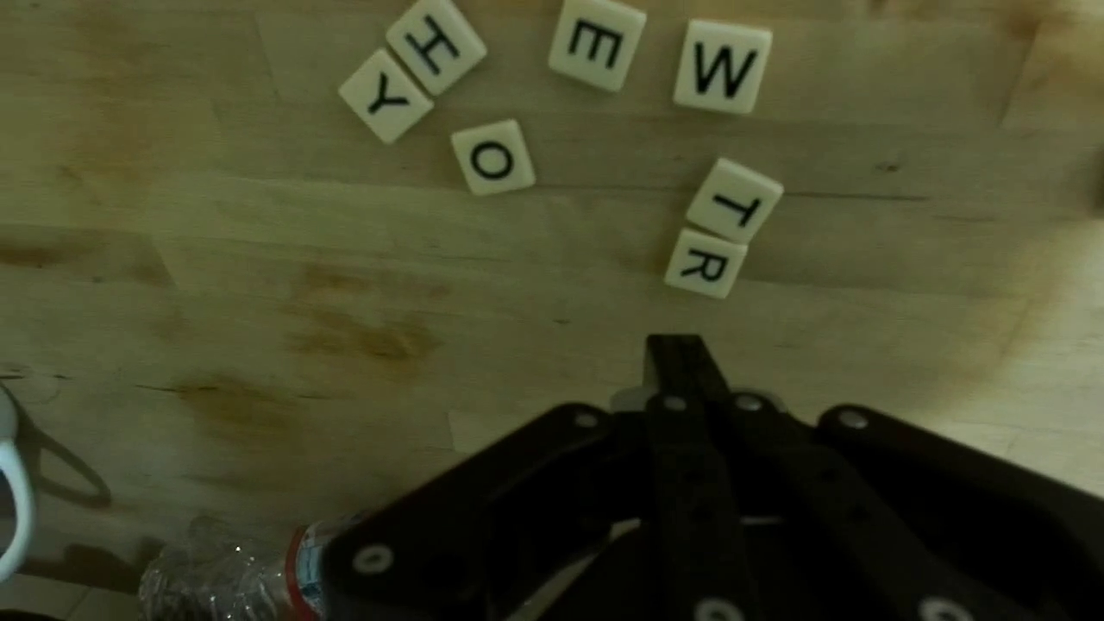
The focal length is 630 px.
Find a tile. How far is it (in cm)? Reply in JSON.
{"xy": [726, 48], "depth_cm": 14.3}
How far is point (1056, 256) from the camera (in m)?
0.16
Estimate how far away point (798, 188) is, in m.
0.16
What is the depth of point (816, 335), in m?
0.19
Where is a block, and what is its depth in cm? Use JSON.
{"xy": [599, 28], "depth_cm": 14.5}
